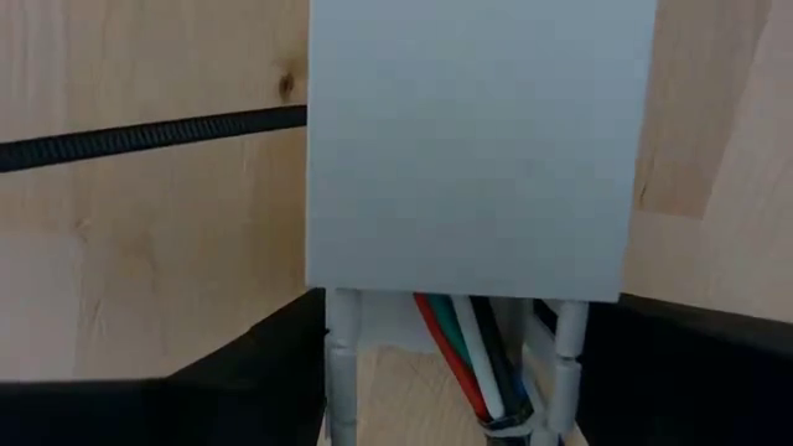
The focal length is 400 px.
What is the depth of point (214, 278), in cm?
11.2
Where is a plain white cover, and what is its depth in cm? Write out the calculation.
Location: (477, 93)
Edge pixels: (309, 144), (635, 150)
Span in the image = √((635 - 309)² + (150 - 144)²) = 326 px
True span ≈ 5.4 cm
Distance = focal length · true span / span in the image = 400 · 5.4 / 326 = 6.6 cm
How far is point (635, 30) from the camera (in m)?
0.063
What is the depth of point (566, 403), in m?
0.080
